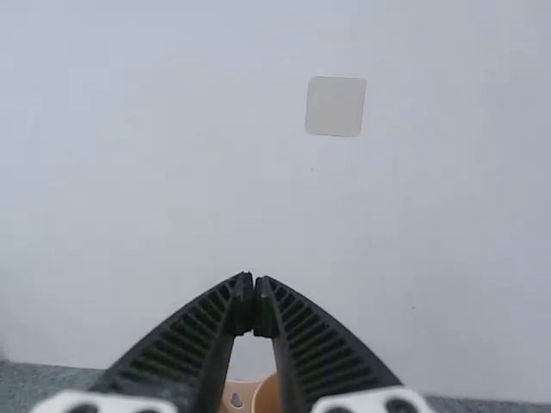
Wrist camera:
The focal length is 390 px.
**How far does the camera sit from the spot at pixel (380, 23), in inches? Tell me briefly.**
The spot at pixel (380, 23) sits about 14.0 in away.

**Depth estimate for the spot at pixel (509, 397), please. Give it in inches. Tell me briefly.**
19.2 in, roughly.

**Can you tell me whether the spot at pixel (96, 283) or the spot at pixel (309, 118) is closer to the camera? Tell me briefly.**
The spot at pixel (309, 118).

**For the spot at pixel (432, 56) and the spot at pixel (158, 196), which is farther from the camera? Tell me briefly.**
The spot at pixel (158, 196), I'd say.

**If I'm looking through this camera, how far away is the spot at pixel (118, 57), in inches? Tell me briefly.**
15.4 in.

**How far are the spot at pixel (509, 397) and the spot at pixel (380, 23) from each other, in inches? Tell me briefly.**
It comes to 18.5 in.

